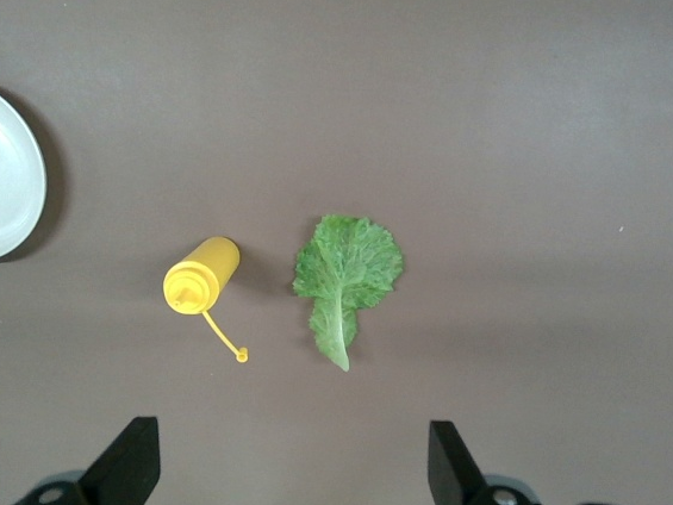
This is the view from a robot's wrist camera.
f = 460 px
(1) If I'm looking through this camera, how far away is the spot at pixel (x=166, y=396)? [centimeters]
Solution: I'd estimate 56.1 cm.
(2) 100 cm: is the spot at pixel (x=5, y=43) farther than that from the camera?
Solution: No.
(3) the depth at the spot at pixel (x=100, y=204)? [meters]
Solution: Approximately 0.512 m.
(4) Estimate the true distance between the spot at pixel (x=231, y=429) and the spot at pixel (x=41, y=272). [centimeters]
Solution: It's about 29.5 cm.
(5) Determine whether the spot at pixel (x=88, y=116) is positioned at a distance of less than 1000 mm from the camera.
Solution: Yes.
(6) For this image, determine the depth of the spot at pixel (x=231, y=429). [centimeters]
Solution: 57.3 cm from the camera.
